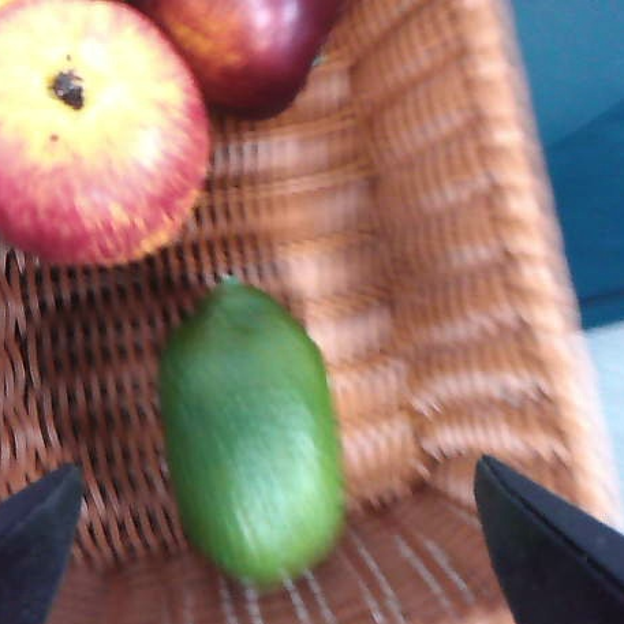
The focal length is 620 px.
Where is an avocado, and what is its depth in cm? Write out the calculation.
Pixel: (250, 434)
Edges: (165, 446), (335, 417)
Size in the image = sqrt((335 - 165)**2 + (446 - 417)**2) = 172 px
Real size ~ 4.8 cm
Depth = focal length * real size / size in the image = 620 * 4.8 / 172 = 17.3 cm
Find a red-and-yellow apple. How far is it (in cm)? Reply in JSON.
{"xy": [73, 130], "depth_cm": 15.1}
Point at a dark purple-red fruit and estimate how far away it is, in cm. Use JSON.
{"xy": [245, 47], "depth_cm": 17.8}
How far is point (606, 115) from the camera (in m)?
0.257
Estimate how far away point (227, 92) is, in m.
0.189
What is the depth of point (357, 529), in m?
0.210
